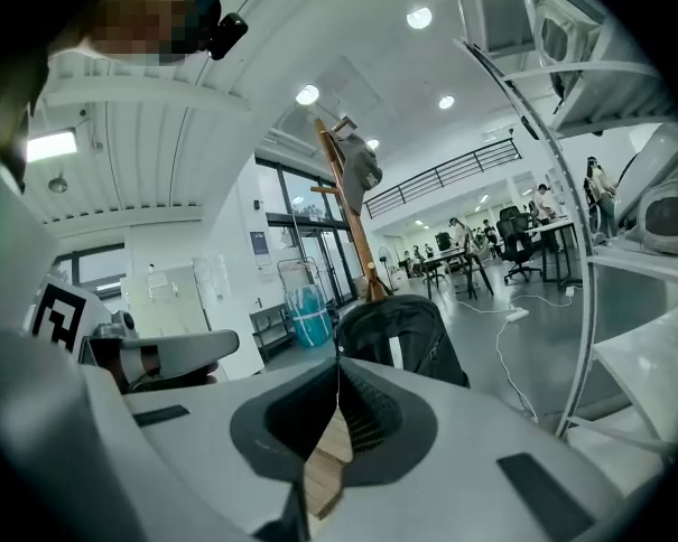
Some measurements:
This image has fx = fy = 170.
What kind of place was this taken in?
It was taken indoors, in a large open workspace with white walls and a grey floor.

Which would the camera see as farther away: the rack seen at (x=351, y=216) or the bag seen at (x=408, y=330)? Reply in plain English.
Looks like the rack.

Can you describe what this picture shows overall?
A wide, fisheye view looks past a gripper into a bright, high-ceilinged room. A wooden stand with a grey cap on it rises behind a black backpack, and white shelving curves along the right side. Farther back, several people are near desks and office chairs.

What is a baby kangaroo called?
A joey

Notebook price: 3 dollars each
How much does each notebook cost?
Each notebook costs 3 dollars.

